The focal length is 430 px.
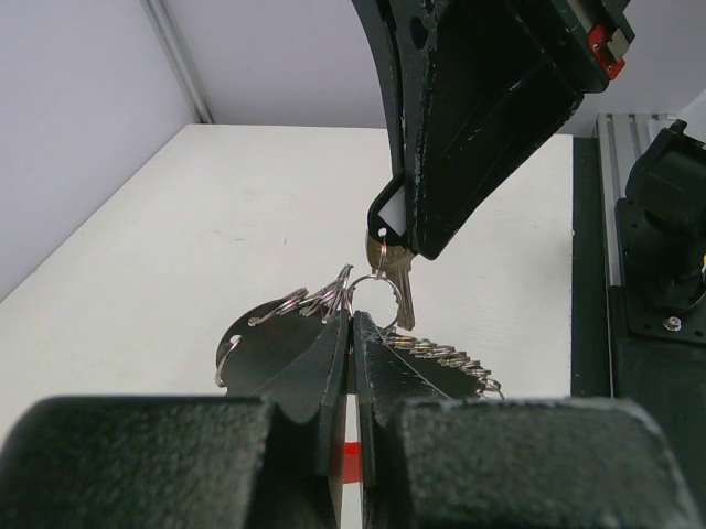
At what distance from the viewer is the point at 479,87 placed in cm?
14.6

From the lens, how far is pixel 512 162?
0.529ft

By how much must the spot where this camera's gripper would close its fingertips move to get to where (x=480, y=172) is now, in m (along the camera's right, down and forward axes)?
(0.048, -0.054, 0.012)

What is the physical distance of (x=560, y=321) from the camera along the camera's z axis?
0.427 m

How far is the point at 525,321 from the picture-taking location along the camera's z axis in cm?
43.2

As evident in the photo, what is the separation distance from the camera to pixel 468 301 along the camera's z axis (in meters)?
0.459

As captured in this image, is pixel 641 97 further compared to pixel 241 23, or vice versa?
pixel 241 23

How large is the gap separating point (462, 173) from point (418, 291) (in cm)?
32.5

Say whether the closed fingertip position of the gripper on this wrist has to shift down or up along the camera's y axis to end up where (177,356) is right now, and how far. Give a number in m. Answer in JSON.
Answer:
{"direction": "down", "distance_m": 0.075}

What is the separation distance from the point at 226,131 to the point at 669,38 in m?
0.696

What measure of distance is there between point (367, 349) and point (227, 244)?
0.511 metres

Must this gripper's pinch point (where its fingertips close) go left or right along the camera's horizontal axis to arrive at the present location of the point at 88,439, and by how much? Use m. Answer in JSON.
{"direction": "left", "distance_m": 0.018}

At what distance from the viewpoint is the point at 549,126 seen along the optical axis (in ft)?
0.508

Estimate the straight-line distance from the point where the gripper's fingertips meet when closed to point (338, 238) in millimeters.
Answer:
410

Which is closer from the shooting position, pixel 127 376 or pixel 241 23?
pixel 127 376

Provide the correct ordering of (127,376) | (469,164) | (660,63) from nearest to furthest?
(469,164) < (127,376) < (660,63)

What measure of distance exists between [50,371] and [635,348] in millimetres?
605

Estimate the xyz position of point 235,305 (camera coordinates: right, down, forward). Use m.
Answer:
(-0.140, 0.040, 0.504)

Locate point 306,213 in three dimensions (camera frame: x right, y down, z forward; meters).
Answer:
(-0.069, -0.080, 0.601)

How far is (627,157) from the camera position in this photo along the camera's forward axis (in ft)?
1.890

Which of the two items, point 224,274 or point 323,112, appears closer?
point 224,274

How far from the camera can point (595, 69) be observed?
139 millimetres

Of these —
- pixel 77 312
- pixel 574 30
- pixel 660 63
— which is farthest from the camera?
pixel 660 63

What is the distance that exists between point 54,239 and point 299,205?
0.371 metres

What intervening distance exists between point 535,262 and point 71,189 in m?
0.666

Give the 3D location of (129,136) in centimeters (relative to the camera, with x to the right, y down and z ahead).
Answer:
(-38.8, -23.2, 73.6)

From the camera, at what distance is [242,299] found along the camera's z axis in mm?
510
